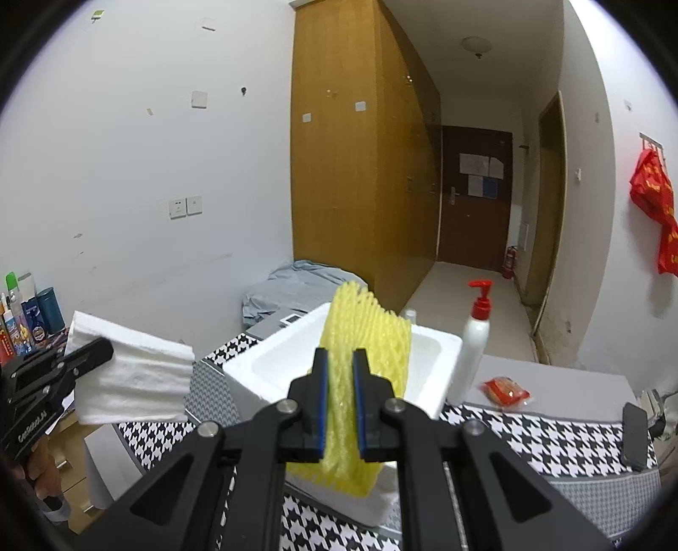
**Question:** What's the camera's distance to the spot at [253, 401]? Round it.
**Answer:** Somewhere near 19 centimetres.

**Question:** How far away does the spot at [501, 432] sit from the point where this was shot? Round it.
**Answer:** Around 29 centimetres.

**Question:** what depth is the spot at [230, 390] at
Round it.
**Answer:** 22 centimetres from the camera.

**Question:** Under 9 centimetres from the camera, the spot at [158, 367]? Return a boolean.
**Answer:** false

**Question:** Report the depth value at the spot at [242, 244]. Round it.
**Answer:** I'd estimate 134 centimetres.

